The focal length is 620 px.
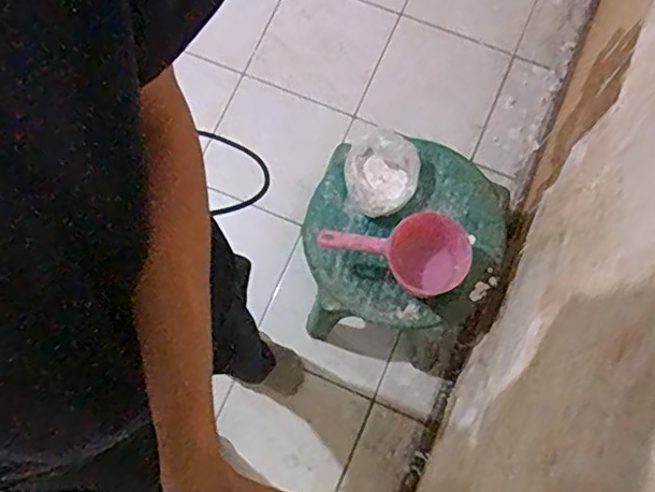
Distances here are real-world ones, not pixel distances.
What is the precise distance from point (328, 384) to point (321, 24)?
902mm

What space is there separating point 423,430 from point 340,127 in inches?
29.12

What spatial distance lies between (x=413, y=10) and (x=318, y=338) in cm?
89.3

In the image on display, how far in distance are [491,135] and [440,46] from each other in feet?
0.889

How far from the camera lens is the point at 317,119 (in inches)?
61.24

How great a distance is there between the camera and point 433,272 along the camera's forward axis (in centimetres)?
110.0

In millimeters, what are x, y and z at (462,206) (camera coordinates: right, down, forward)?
(259, -75, 1192)

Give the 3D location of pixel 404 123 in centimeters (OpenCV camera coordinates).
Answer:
(21.1, -33.8, 171.0)

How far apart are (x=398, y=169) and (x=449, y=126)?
53.1 cm

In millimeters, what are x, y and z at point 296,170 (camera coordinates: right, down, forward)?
(-76, -189, 1550)

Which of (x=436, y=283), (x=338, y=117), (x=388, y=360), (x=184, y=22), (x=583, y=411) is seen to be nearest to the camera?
(x=184, y=22)

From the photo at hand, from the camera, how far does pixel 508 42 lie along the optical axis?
60.63 inches

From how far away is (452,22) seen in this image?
1585mm

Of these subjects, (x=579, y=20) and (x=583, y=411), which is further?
(x=579, y=20)

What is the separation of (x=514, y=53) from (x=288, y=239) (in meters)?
0.719

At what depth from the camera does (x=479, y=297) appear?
114.6 cm

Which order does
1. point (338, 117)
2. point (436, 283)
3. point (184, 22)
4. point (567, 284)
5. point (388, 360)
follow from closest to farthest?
point (184, 22)
point (567, 284)
point (436, 283)
point (388, 360)
point (338, 117)

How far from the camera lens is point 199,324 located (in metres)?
0.433

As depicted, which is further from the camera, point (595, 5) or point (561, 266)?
point (595, 5)

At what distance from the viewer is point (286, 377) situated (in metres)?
1.397

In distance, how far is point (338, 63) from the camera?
1575 mm

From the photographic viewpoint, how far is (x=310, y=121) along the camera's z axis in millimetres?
1553

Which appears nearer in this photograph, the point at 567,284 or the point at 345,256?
the point at 567,284
